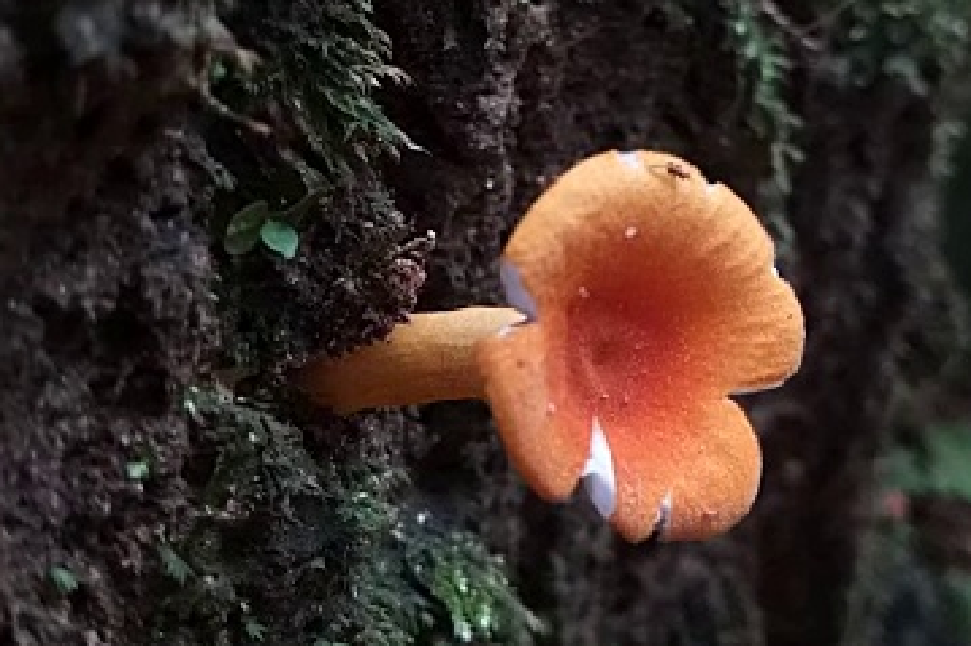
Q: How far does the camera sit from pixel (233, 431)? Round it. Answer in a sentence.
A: The camera is separated from pixel (233, 431) by 0.21 m.
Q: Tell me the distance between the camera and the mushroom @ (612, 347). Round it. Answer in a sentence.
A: From the lens, the mushroom @ (612, 347) is about 0.21 m away.
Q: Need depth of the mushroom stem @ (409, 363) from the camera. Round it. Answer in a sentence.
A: From the viewpoint of this photo, the mushroom stem @ (409, 363) is 0.21 m away.
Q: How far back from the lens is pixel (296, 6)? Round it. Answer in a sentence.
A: The distance from the camera to pixel (296, 6) comes out to 0.21 m.
